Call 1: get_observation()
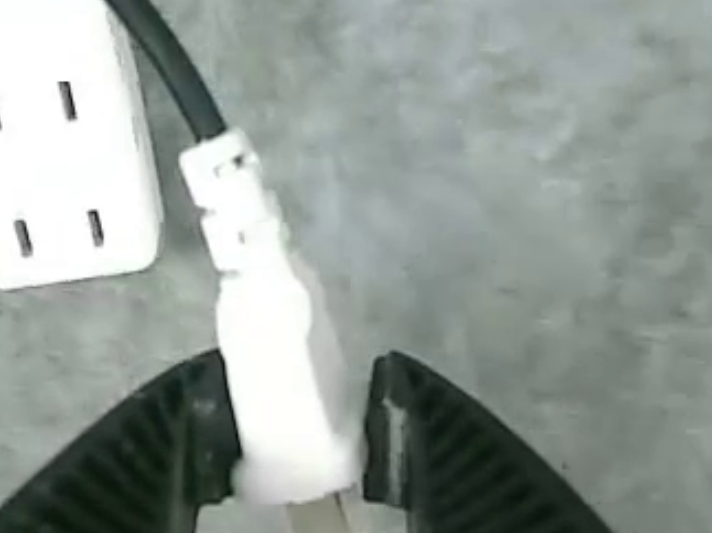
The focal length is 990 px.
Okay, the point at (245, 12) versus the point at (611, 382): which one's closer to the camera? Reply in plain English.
The point at (245, 12), I think.
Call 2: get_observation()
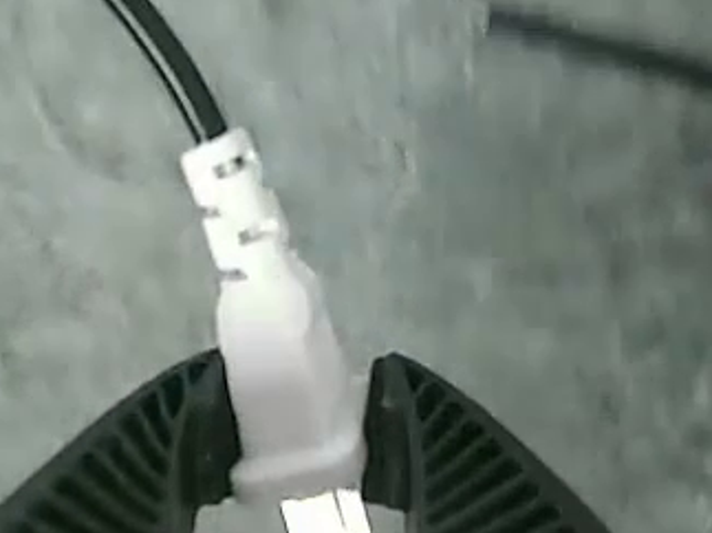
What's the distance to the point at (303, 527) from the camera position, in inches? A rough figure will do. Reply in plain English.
Around 5 in.
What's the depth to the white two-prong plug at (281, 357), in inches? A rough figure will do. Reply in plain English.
5 in, roughly.
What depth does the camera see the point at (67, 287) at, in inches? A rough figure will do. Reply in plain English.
Roughly 8 in from the viewpoint.
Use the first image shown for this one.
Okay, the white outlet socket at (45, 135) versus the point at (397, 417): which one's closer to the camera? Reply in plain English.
Should be the point at (397, 417).
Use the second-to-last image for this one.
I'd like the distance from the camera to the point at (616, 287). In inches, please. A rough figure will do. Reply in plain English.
The camera is 8 in from the point at (616, 287).
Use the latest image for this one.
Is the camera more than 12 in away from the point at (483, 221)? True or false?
False.
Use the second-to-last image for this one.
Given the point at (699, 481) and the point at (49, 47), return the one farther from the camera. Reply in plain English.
Farther: the point at (699, 481)
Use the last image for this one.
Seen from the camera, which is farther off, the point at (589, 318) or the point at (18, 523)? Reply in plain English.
It's the point at (589, 318).
